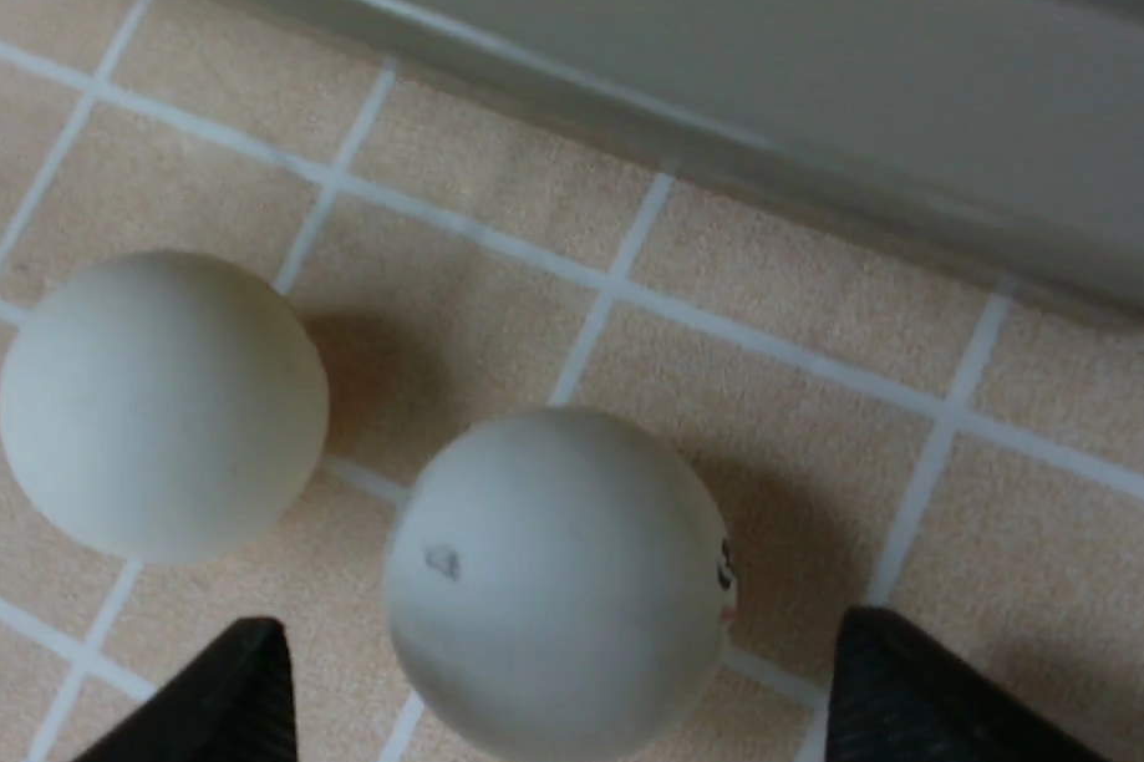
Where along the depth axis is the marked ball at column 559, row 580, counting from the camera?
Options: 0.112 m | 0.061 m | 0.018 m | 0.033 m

0.112 m

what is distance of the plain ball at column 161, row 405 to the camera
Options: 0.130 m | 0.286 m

0.130 m

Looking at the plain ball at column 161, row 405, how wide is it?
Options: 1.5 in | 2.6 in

1.5 in

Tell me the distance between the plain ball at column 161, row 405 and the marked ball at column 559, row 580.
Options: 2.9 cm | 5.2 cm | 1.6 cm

5.2 cm

